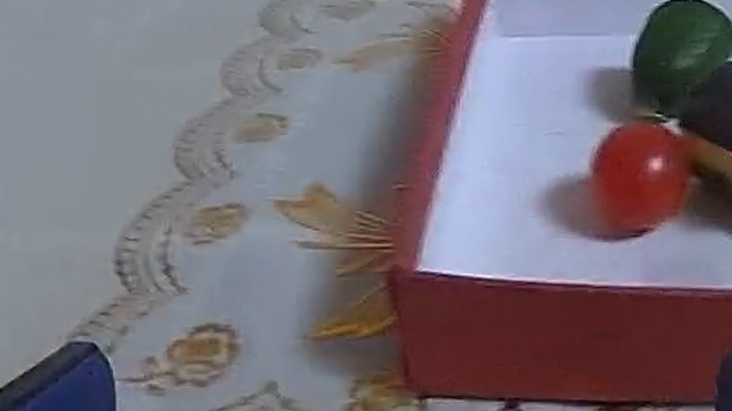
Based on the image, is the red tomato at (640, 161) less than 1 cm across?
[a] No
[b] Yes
a
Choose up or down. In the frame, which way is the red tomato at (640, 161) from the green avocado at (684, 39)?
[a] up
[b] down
b
